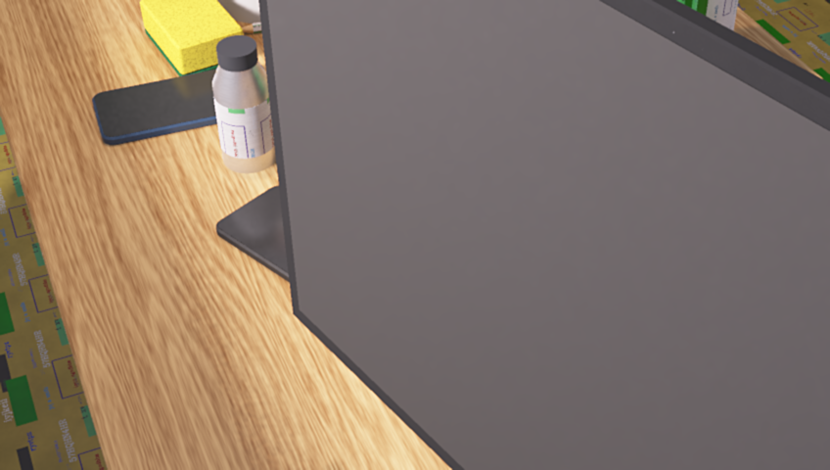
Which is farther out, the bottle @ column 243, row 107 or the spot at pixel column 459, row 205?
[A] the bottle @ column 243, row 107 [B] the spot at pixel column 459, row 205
[A] the bottle @ column 243, row 107
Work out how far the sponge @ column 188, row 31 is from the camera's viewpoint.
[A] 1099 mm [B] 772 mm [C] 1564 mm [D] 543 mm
[A] 1099 mm
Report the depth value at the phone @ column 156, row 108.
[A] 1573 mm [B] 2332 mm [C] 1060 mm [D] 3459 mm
[C] 1060 mm
